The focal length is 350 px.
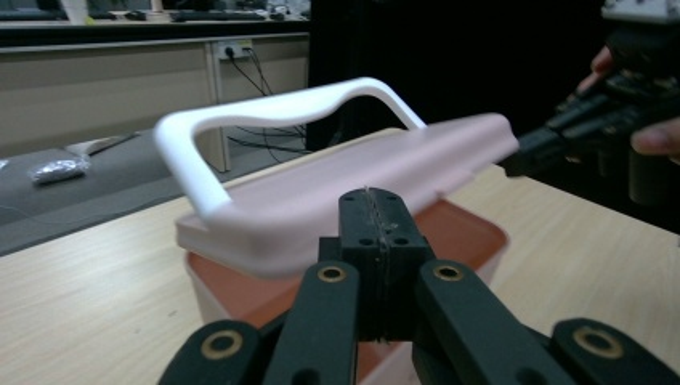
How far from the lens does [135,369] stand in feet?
0.98

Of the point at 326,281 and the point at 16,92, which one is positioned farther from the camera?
the point at 16,92

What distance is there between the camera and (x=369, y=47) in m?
1.41

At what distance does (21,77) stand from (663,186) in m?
1.67

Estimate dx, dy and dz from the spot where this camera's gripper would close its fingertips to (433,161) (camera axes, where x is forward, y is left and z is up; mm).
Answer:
(87, -45, 25)

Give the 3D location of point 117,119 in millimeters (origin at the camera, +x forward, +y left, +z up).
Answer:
(1436, 921, 303)

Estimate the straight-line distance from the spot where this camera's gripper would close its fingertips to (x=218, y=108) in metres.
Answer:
0.12

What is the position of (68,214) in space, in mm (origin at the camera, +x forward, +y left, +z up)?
(1513, 1190, -95)

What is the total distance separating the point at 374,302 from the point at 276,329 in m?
0.02

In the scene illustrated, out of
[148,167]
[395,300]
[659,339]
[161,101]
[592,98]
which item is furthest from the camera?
[148,167]

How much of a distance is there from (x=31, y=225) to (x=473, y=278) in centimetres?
188.5

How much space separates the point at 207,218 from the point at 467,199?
0.52 m

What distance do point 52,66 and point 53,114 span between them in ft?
0.58

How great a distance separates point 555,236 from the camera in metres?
0.51

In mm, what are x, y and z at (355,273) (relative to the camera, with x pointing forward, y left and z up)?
(70, -3, -16)

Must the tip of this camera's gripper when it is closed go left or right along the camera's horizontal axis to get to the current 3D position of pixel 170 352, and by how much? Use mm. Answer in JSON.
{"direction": "left", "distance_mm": 163}

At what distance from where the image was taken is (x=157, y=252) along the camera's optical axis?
425 mm

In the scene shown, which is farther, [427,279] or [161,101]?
[161,101]

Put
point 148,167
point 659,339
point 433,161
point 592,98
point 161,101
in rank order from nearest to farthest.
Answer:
point 433,161 < point 592,98 < point 659,339 < point 161,101 < point 148,167

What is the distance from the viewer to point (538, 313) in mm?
381

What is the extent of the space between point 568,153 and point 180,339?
372mm

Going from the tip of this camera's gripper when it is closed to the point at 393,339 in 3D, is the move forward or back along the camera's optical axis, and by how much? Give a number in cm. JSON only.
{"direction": "back", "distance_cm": 3.1}

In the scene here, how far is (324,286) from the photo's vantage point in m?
0.07

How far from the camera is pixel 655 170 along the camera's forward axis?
10.59 inches

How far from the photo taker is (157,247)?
1.419 feet

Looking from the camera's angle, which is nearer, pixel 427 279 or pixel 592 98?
pixel 427 279

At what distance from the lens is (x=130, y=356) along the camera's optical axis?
307mm
